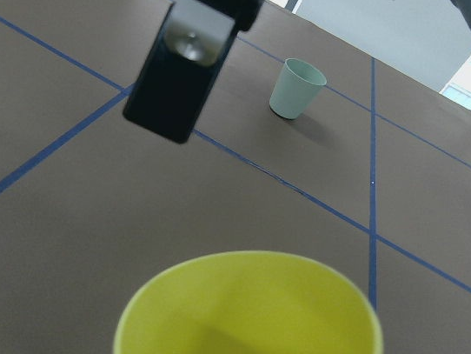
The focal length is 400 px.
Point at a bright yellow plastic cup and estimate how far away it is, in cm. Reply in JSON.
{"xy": [241, 302], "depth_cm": 18.2}
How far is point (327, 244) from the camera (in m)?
0.508
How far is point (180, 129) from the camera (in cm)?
14.2
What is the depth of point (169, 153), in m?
0.517
